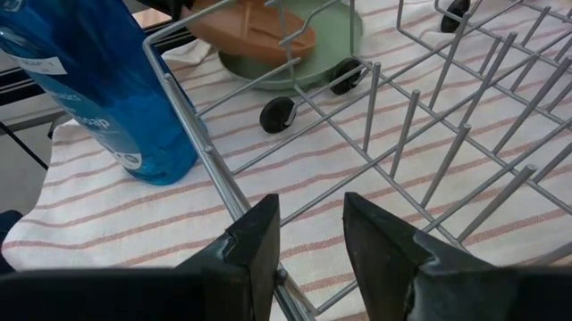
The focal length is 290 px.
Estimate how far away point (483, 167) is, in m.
0.268
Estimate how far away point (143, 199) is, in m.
0.311
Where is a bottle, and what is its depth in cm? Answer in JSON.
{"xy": [72, 39], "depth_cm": 19.8}
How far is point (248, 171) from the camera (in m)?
0.309
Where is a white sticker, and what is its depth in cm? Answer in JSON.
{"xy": [46, 66], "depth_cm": 20.2}
